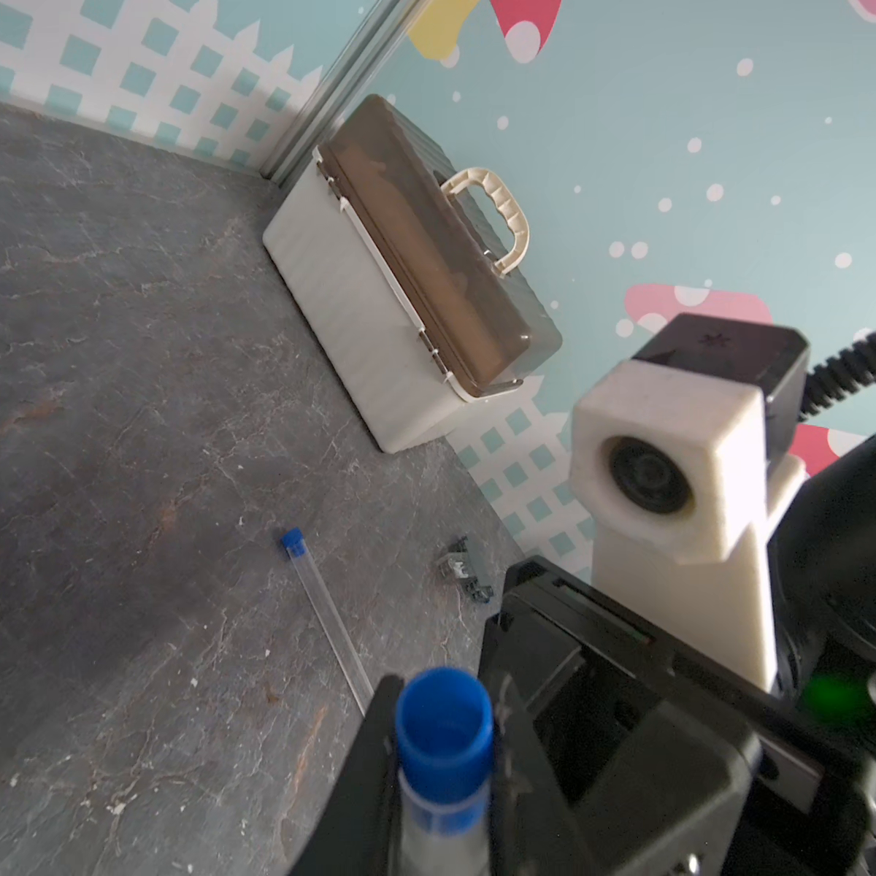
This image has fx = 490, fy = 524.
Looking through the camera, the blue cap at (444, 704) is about 7.7 cm away.
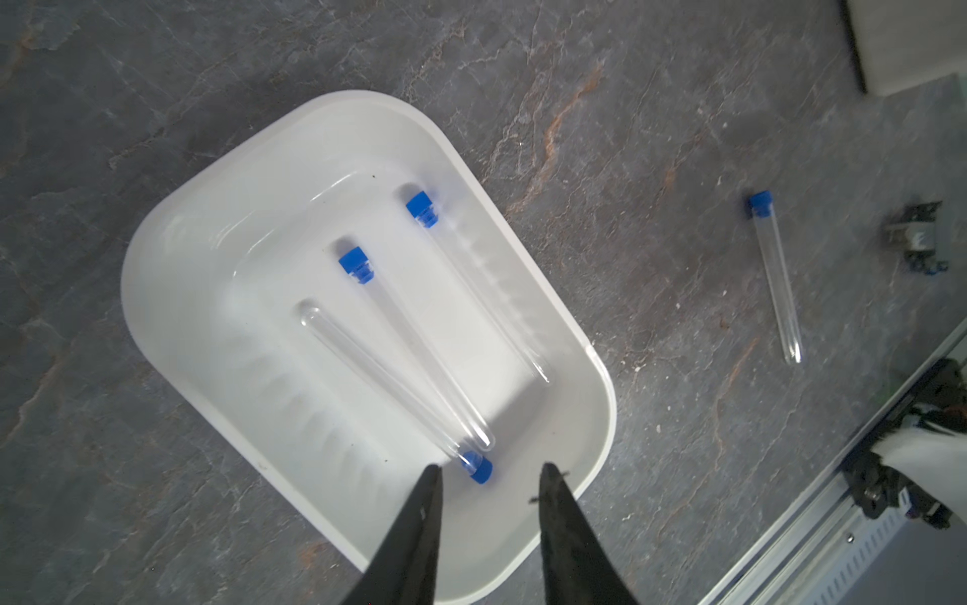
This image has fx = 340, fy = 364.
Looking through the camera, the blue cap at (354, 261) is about 21.4 cm away.
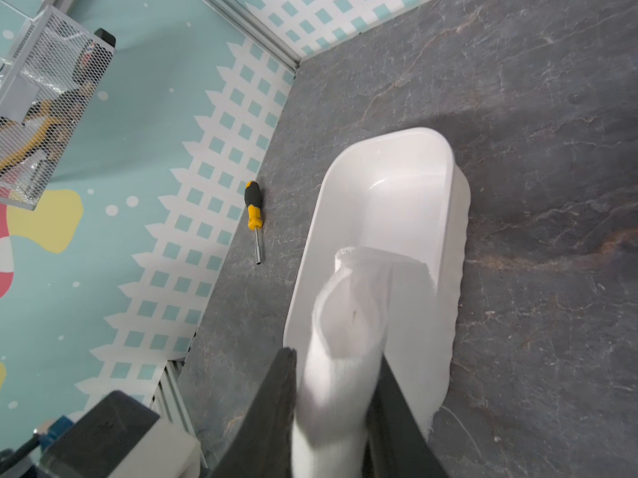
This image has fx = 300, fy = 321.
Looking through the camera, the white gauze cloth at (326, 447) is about 7.1 cm away.
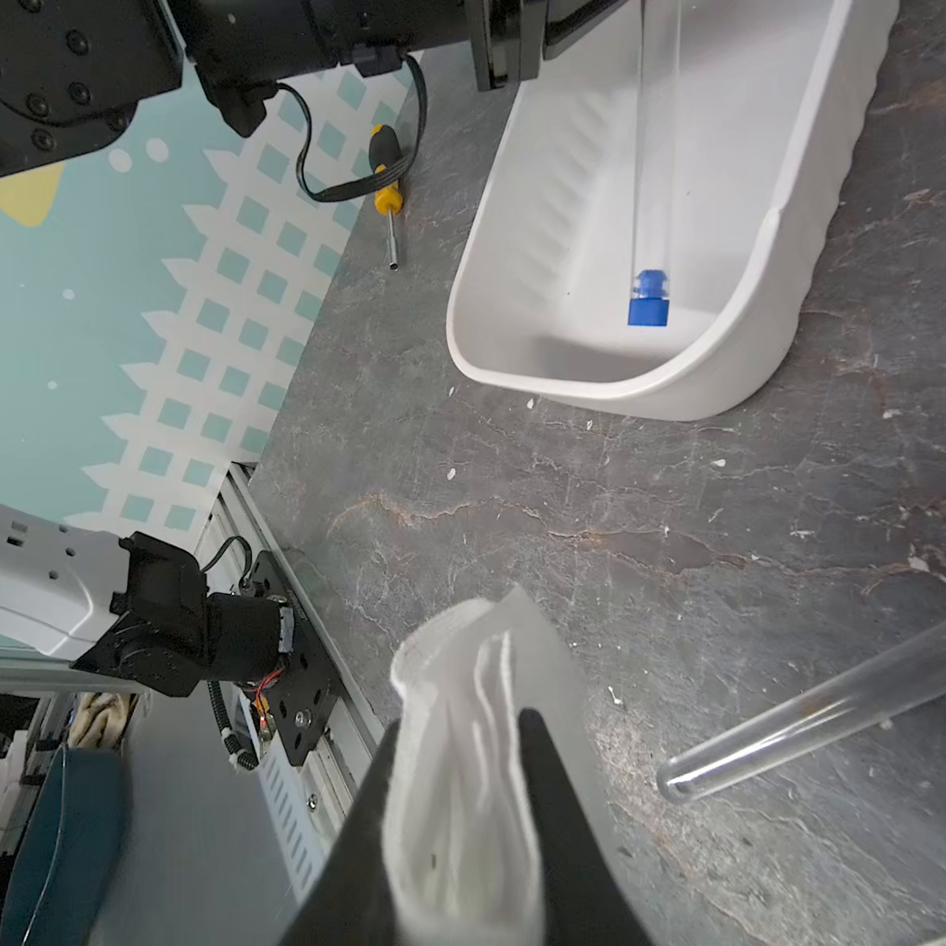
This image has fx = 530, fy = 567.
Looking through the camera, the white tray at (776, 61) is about 25.3 cm away.
